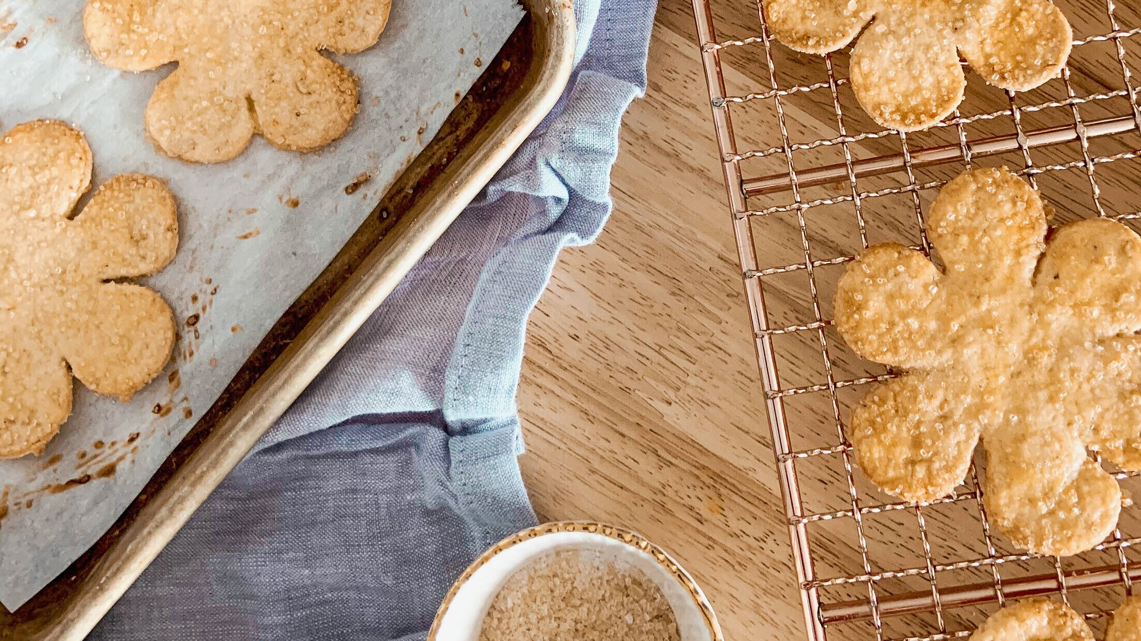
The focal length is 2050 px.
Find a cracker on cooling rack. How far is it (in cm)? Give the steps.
Location: (1013, 364)
Edge pixels: (927, 223), (1116, 519)
Size in pixels = sqrt((1116 - 927)^2 + (519 - 223)^2) = 351 px
Actual size: about 7.9 cm
Depth = focal length * actual size / size in pixels = 2050 * 7.9 / 351 = 46.1 cm
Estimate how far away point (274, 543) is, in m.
0.505
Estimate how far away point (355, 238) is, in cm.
49.3
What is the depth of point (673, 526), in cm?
50.0
